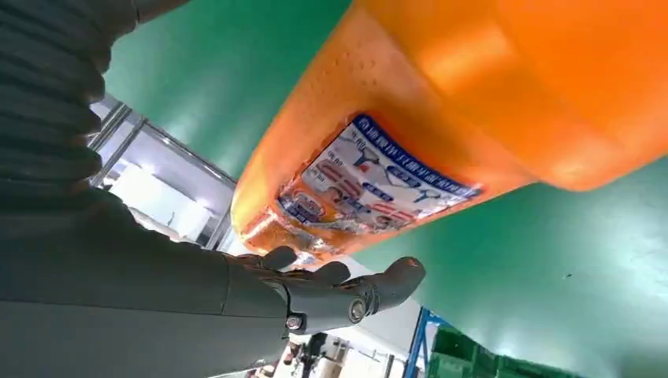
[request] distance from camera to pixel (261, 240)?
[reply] 192 mm.
